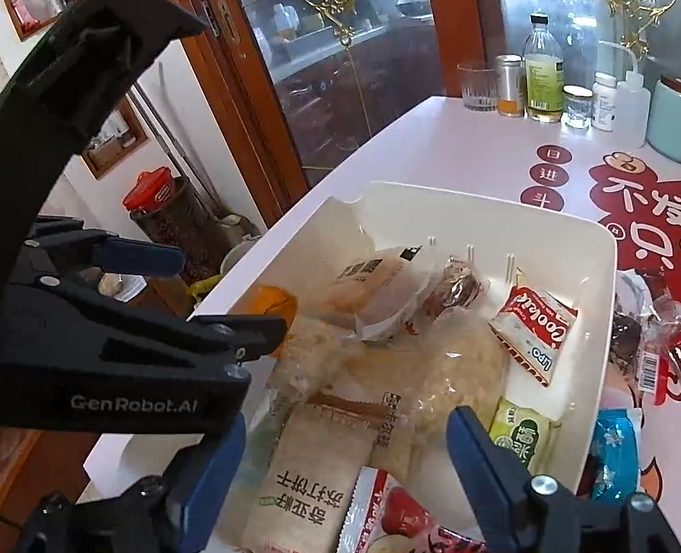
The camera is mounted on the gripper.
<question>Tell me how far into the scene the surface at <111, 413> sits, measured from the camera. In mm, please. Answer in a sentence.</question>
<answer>From where the picture was taken, the surface at <111, 413> is about 73mm away.</answer>
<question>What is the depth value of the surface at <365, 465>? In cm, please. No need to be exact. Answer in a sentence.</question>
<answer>Relative to the camera, the surface at <365, 465> sits at a depth of 20cm.</answer>
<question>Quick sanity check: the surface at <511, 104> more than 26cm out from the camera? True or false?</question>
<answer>True</answer>
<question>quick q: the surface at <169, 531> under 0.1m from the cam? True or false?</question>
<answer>True</answer>
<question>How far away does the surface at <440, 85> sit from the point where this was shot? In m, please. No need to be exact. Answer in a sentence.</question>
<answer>From the viewpoint of this photo, the surface at <440, 85> is 0.73m away.</answer>
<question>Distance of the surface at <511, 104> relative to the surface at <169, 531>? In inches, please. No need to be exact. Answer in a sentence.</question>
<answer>The estimated distance from the surface at <511, 104> to the surface at <169, 531> is 28in.</answer>
